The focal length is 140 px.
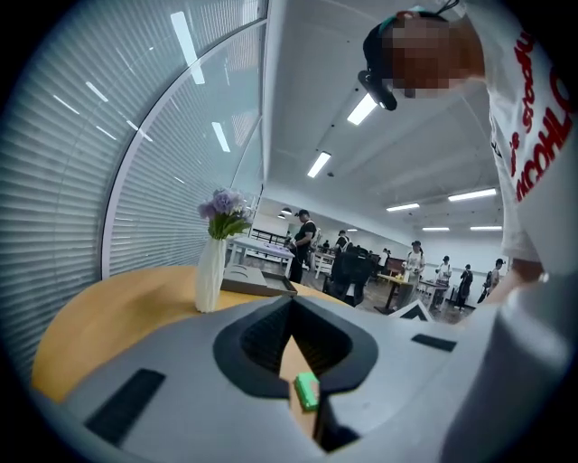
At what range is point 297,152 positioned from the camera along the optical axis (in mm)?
3655

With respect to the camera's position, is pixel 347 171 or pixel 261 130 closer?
pixel 261 130

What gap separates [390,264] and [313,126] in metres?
5.891

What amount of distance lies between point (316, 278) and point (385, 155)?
3.768 meters

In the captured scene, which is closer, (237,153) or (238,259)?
(237,153)

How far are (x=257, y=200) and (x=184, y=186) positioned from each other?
308.8 centimetres

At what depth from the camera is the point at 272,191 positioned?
4.395 m

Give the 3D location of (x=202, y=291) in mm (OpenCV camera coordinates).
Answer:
(-225, 157, 307)

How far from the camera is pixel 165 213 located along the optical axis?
0.506 meters

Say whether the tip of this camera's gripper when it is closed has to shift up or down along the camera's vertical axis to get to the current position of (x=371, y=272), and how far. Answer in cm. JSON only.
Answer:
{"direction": "down", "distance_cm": 45.2}

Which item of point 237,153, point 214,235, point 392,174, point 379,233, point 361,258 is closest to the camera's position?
point 214,235

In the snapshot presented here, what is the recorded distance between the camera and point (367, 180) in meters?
4.016

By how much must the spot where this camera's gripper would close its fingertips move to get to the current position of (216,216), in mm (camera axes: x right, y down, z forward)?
(-171, -87, 177)

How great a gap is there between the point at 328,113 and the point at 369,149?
138.4 cm

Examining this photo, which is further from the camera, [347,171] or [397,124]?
[347,171]

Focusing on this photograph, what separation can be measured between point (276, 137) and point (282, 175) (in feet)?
4.523

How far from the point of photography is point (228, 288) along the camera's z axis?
0.496 metres

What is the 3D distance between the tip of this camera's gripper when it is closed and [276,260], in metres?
4.564

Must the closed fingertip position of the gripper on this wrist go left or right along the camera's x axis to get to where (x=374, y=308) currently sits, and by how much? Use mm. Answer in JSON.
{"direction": "right", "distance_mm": 1873}

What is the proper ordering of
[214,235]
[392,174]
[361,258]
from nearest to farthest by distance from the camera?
1. [214,235]
2. [361,258]
3. [392,174]

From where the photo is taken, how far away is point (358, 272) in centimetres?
151.1

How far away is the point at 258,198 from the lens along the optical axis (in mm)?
3729

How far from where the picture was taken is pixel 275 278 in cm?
78.7

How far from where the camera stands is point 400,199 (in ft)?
14.204

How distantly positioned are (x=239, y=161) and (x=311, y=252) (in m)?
1.894

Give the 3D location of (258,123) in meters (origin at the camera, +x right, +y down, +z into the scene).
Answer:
(-0.358, -1.293, 1.367)

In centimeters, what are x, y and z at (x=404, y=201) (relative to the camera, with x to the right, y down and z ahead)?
(449.1, -118.4, 434.3)
